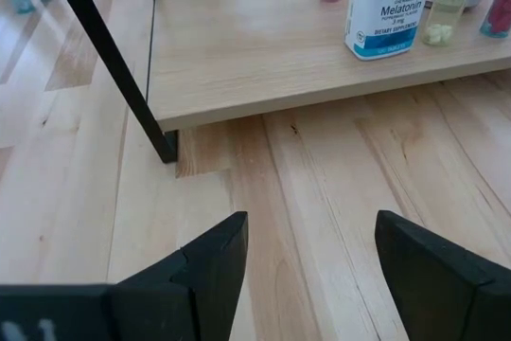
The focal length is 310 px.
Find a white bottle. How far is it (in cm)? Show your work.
Pixel: (382, 20)
Edge pixels: (346, 29), (415, 29)
Span in the image = 415 − 346 = 69 px
True span ≈ 5.1 cm
Depth = focal length × true span ÷ span in the image = 310 × 5.1 ÷ 69 = 22.9 cm
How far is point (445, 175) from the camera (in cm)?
23.4
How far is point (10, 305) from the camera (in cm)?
3.7
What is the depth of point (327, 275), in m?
0.192
